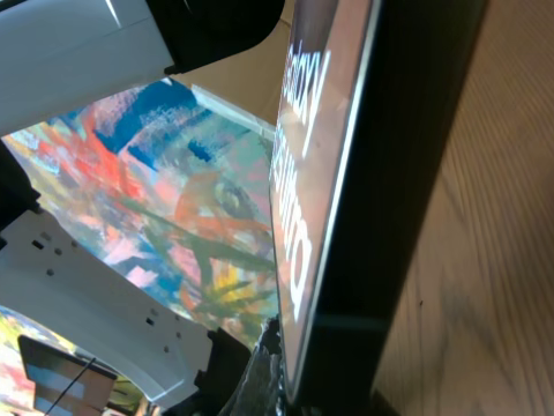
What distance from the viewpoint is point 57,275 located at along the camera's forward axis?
0.284 metres

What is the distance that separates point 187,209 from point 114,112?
0.303 meters

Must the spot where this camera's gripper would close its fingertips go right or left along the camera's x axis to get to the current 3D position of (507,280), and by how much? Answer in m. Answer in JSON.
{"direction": "right", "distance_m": 0.167}

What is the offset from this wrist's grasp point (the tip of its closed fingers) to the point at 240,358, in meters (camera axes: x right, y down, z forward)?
(-0.038, 0.110, 0.267)

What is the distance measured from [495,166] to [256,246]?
0.802m

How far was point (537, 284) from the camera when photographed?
0.245m

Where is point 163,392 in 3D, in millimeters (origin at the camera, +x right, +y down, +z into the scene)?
(-97, 157, 322)

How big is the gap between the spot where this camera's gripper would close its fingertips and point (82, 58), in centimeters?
17.5

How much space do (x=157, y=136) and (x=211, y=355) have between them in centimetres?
66.6

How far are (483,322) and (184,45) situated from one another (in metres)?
0.273

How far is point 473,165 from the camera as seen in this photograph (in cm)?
36.0

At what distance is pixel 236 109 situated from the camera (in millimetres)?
794

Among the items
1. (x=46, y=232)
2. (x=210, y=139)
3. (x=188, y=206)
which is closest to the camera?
(x=46, y=232)

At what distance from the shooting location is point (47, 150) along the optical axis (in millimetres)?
986

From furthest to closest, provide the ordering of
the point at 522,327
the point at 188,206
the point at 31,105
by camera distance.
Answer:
the point at 188,206 → the point at 522,327 → the point at 31,105

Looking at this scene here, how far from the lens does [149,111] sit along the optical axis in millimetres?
856

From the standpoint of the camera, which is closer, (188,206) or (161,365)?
(161,365)

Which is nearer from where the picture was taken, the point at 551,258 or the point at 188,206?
the point at 551,258

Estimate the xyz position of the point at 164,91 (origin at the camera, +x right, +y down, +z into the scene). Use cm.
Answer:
(-24.3, -25.1, 81.7)

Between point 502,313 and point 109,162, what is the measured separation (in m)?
0.948

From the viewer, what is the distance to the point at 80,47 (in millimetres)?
186

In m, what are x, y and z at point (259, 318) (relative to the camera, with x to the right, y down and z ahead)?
(-0.061, 0.383, 1.308)

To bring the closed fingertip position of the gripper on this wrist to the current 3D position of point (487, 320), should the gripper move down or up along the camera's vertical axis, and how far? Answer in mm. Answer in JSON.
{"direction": "down", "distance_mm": 49}

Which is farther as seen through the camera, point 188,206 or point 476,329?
point 188,206

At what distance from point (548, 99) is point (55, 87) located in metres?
0.363

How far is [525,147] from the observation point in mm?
308

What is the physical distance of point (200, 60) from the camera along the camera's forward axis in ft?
0.606
